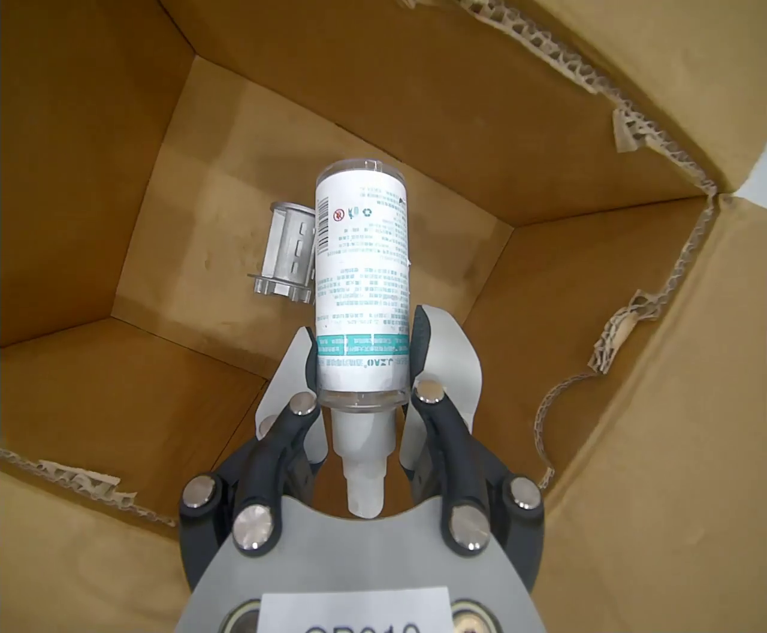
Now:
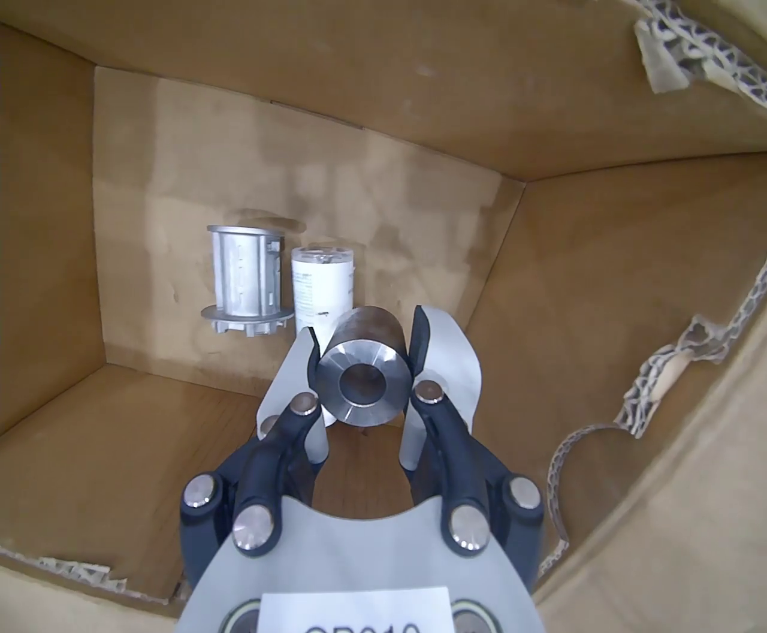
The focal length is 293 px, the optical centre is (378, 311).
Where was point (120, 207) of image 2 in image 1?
[181, 174]
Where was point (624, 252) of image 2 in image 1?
[589, 264]
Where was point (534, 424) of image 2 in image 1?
[519, 394]
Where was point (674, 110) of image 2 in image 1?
[626, 166]
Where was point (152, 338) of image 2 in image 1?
[169, 299]
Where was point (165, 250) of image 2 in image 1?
[211, 219]
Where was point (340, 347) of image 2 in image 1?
moved
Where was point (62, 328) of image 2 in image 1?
[89, 267]
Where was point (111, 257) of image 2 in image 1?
[155, 215]
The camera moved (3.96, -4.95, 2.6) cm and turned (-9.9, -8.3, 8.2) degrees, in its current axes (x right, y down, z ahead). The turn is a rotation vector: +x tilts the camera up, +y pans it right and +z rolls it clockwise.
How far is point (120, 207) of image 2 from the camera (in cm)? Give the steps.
Match in image 1: (181, 174)
Lens distortion: too large to triangulate
Depth by eye ≈ 18.5 cm
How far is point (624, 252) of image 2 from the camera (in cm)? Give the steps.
Match in image 1: (589, 264)
Lens distortion: too large to triangulate
Depth by eye ≈ 11.1 cm
